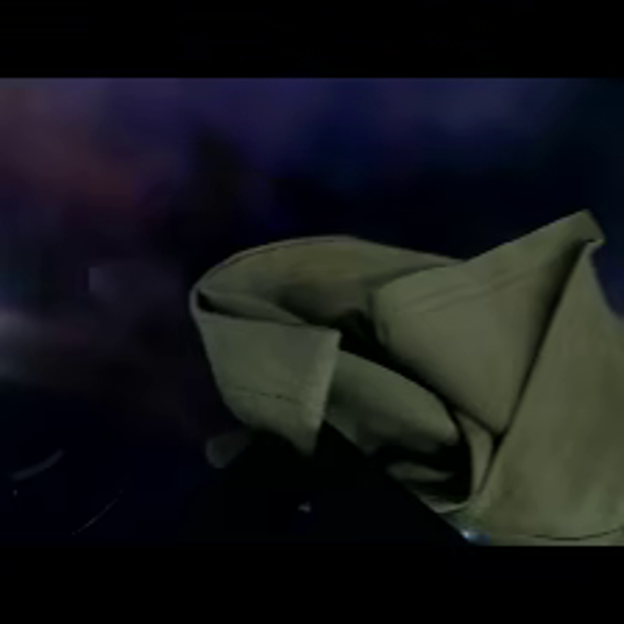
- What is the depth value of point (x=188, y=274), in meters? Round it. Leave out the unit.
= 0.30
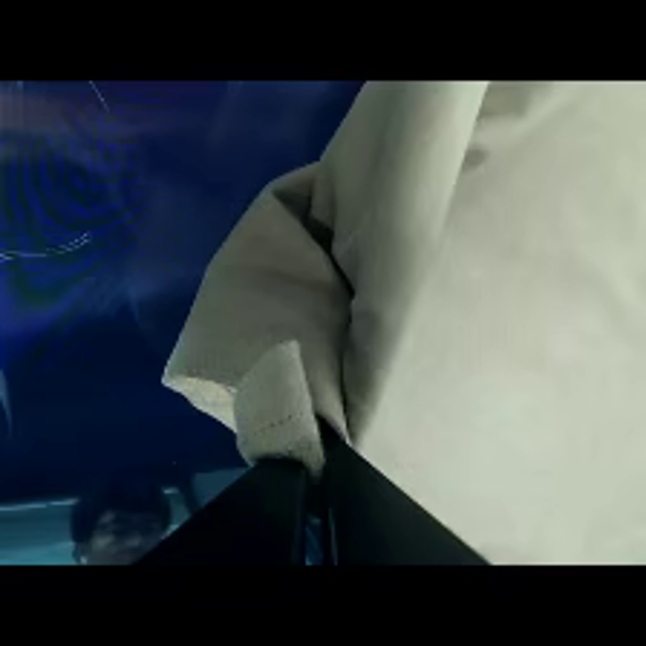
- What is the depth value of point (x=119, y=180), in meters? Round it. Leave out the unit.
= 0.22
